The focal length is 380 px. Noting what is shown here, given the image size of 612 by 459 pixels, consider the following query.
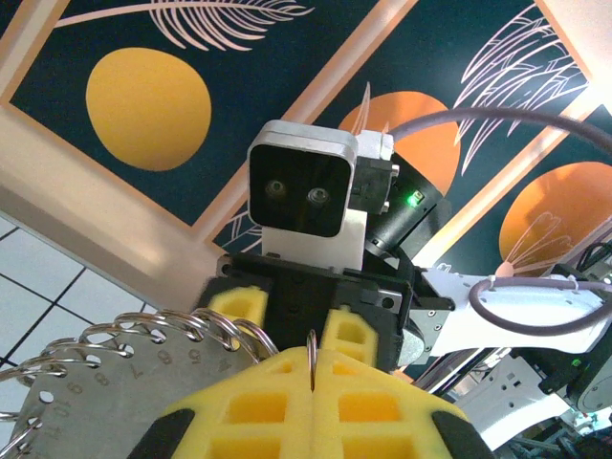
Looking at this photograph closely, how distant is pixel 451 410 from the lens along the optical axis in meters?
0.064

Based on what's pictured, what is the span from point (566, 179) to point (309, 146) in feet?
2.353

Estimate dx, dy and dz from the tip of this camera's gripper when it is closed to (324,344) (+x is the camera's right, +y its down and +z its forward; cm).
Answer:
(0.6, 0.7, 4.5)

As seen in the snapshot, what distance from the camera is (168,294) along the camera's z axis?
68.0 cm

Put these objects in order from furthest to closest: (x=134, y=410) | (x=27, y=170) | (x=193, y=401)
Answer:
(x=27, y=170)
(x=134, y=410)
(x=193, y=401)

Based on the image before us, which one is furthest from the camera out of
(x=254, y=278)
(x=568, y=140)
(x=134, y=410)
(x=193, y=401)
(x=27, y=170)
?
(x=568, y=140)

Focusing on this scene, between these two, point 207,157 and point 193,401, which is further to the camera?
point 207,157

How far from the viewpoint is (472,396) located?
43.7 cm

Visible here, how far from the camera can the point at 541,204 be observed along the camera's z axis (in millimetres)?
698

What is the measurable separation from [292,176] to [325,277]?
0.163 feet

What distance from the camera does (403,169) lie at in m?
0.228

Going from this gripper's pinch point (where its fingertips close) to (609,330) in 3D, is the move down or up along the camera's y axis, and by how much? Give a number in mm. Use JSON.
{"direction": "down", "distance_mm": 57}

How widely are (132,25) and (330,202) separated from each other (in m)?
0.507

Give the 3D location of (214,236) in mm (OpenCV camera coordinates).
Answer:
(-154, 9, 652)

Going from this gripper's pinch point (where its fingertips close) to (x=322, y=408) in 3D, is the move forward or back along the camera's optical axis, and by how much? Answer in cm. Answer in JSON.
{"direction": "back", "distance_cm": 2.9}

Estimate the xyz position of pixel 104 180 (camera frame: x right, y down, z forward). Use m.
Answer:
(-0.313, -0.081, 0.590)

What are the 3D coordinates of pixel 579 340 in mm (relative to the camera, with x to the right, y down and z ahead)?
(253, 100, 343)

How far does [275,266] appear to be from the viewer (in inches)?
6.96

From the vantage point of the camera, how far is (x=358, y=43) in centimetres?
55.4

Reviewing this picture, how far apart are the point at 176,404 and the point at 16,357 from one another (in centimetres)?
43.0

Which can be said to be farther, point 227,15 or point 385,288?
point 227,15

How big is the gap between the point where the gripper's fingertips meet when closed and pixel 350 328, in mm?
59

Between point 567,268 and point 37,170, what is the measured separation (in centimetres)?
72.1

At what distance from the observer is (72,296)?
0.493m

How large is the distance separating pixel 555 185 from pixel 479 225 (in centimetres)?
15.1

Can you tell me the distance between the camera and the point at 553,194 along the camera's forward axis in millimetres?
692

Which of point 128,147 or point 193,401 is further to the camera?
point 128,147
